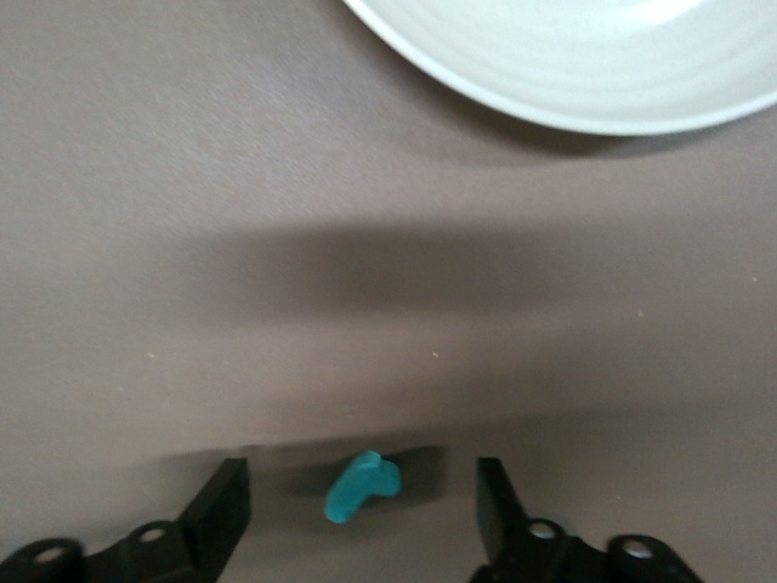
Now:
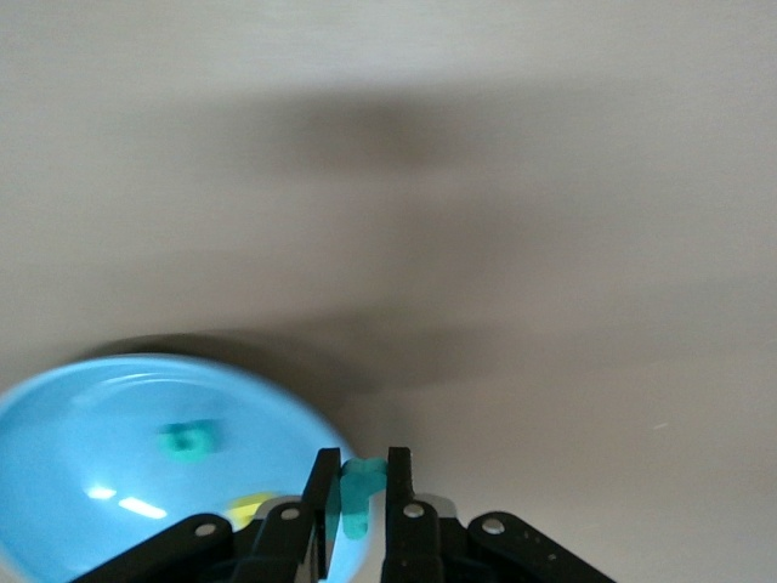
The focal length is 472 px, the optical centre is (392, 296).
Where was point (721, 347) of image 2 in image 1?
[40, 409]
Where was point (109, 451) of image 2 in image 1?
out of view
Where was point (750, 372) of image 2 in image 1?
[111, 449]
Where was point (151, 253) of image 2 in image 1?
out of view
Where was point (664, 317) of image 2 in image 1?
out of view
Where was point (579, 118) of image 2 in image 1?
out of view
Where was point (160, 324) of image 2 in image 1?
out of view
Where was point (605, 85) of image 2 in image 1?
out of view
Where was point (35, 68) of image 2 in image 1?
out of view
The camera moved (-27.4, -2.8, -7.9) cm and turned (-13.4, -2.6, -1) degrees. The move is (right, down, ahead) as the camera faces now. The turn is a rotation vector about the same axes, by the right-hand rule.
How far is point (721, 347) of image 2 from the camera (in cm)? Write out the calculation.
Match in image 1: (40, 409)
Lens distortion: small
With the camera's turn undone = (40, 409) rotated by (13.4, 2.6, 1) degrees = (80, 289)
Disparity in x = 80 - 721 = -641 px
Pixels from centre = 80 - 392 = -312 px
Depth = (focal length · move right - pixels from centre · move ahead) / disparity = (472 · (-27.4) - (-312) · (-7.9)) / (-641) = (-12932.8 - 2464.8) / (-641) = -15397.6 / (-641) = 24.0 cm
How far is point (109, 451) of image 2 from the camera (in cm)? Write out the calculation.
Match in image 1: out of view, so can't triangulate
Estimated depth ≈ 24.7 cm
